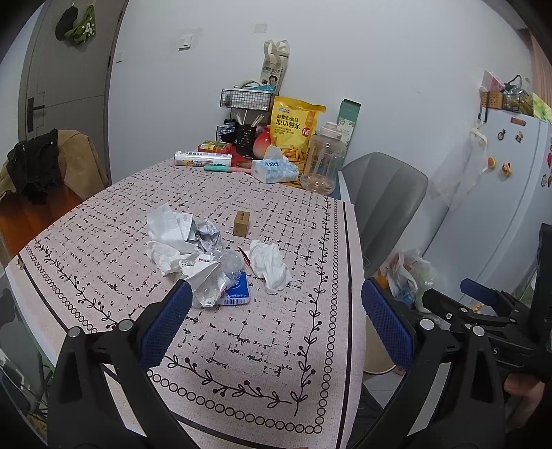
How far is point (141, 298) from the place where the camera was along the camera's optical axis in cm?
24.1

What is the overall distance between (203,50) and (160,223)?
1.212 m

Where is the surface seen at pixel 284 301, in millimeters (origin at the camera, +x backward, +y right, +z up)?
(-299, 14, -118)

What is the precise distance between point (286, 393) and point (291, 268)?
0.213 meters

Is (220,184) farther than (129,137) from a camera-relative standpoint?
No

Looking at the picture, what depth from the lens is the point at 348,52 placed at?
2.496 feet

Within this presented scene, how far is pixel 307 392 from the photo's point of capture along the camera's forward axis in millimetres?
182

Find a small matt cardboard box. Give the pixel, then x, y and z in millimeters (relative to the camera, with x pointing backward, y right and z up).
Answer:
[241,223], at (-393, -64, -5)

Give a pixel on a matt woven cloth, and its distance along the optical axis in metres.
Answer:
(241, 345), 0.225 metres

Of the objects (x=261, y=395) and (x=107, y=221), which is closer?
(x=261, y=395)

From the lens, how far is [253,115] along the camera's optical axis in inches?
35.96

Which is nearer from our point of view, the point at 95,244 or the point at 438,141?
the point at 95,244

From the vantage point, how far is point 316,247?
1.406ft

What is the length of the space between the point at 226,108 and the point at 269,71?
1.122ft

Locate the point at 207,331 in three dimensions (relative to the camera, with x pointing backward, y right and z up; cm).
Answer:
(-23.0, -8.6, -13.8)

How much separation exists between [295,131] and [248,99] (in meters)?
0.325

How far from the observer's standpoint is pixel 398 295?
3.216 ft

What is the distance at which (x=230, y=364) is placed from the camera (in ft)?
0.655

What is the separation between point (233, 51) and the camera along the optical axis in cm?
87.8
